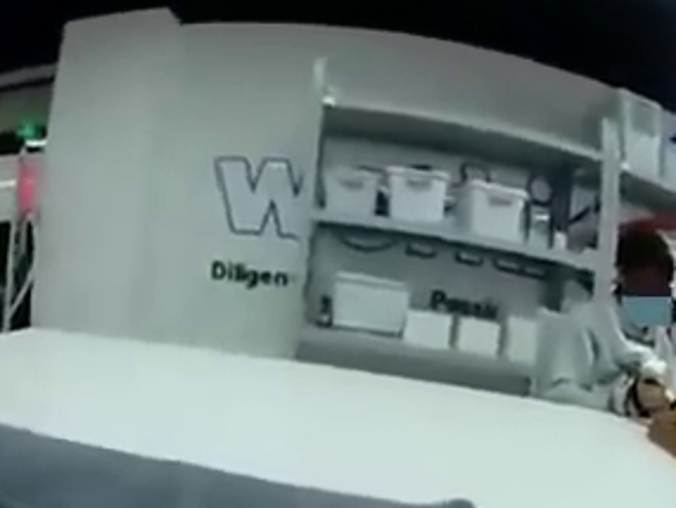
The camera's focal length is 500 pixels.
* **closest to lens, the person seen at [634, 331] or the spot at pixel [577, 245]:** person seen at [634, 331]
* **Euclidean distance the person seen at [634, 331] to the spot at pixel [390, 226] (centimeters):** 120
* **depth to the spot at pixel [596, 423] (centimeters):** 110
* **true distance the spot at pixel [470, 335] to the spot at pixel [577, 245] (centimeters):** 103
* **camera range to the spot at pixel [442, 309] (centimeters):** 290
